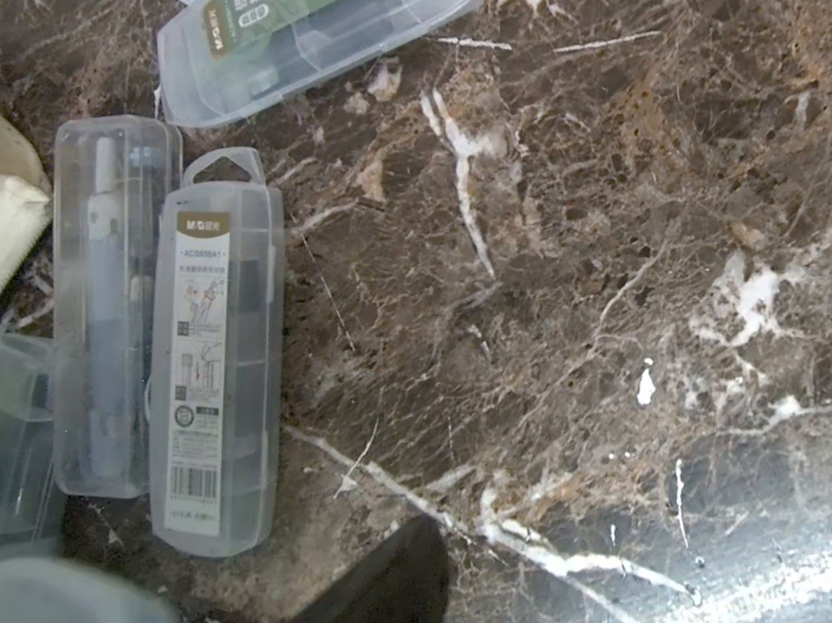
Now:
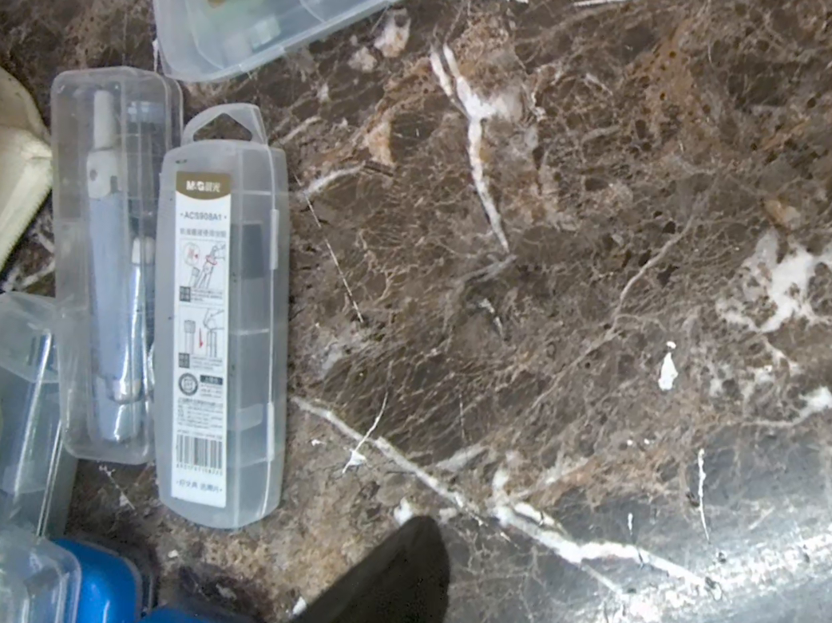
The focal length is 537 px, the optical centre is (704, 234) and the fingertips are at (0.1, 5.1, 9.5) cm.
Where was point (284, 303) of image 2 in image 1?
[279, 334]
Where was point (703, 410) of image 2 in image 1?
[679, 422]
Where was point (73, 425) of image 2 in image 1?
[65, 462]
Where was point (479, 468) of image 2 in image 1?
[467, 488]
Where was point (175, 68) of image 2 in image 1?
[176, 115]
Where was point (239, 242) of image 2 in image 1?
[236, 278]
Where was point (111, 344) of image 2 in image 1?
[107, 380]
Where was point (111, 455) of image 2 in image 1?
[103, 490]
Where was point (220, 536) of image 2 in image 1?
[211, 568]
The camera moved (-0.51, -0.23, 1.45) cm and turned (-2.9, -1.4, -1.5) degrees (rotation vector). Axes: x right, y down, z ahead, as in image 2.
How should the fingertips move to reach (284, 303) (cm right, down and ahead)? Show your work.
Match in image 1: (279, 334)
Lens distortion: small, but non-square pixels can throw off triangulation
Depth by eye ≈ 19.9 cm
Right of the camera ≈ -15.6 cm
Down from the camera ≈ 2.4 cm
Offset = (right, down, depth) − fingertips = (-15.6, 2.4, 19.9) − (0.1, 5.1, 9.5) = (-15.7, -2.7, 10.4) cm
Between the fingers? no
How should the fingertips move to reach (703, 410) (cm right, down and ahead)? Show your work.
Match in image 1: (679, 422)
Lens distortion: small, but non-square pixels can throw off triangulation
Depth by eye ≈ 17.1 cm
Right of the camera ≈ 0.0 cm
Down from the camera ≈ 5.2 cm
Offset = (right, down, depth) − fingertips = (0.0, 5.2, 17.1) − (0.1, 5.1, 9.5) = (-0.1, 0.1, 7.6) cm
Between the fingers? no
